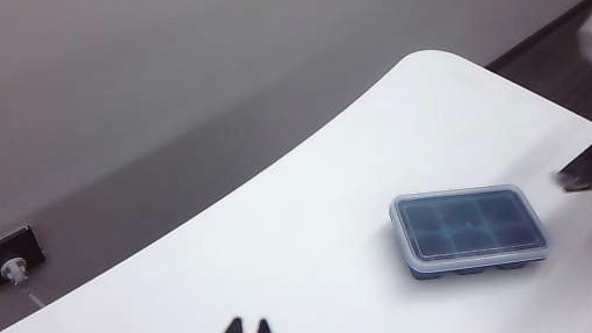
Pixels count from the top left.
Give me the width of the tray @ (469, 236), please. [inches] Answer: 2.7
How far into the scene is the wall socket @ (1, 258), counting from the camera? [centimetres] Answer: 77.1
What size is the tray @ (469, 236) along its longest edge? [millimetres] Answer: 115
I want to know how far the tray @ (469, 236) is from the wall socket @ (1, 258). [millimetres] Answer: 680
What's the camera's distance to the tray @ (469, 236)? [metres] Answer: 0.407
